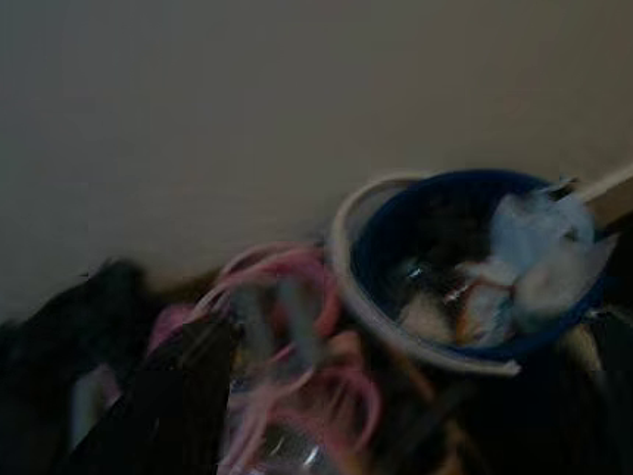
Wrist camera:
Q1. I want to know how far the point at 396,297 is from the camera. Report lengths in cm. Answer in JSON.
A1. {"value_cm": 74.1}

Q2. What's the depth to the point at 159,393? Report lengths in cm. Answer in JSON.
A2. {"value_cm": 8.0}

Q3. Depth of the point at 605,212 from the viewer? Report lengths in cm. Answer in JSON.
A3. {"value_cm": 96.2}

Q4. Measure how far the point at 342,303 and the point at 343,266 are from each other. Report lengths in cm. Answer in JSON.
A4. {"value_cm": 4.1}

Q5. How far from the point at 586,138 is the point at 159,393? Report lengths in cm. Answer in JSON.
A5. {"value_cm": 91.9}

